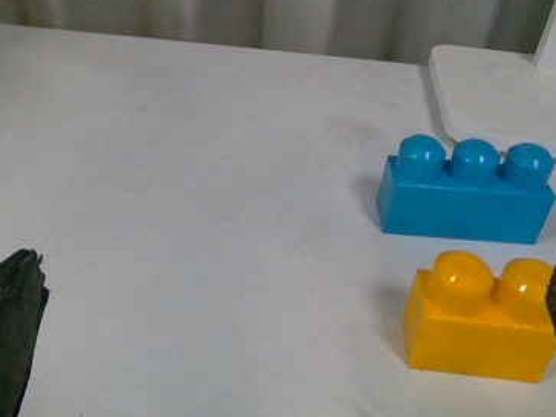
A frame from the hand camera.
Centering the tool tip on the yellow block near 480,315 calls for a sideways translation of 0.10 m right.
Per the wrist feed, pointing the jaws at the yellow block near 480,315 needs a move down.
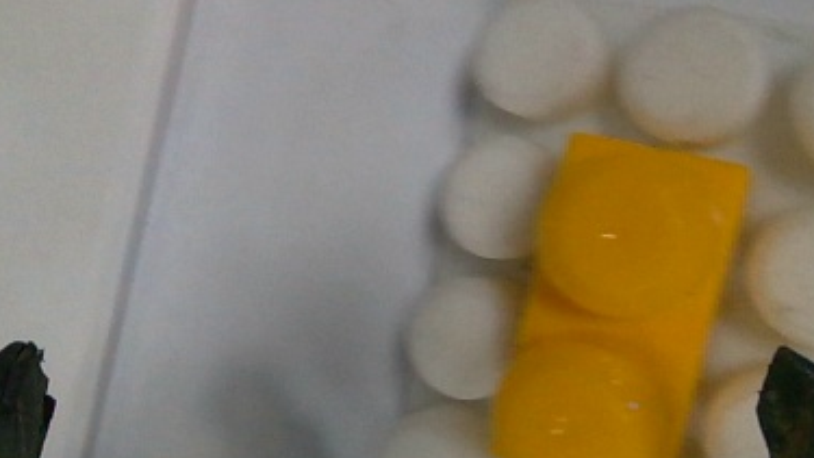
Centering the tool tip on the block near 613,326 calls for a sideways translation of 0.05 m right.
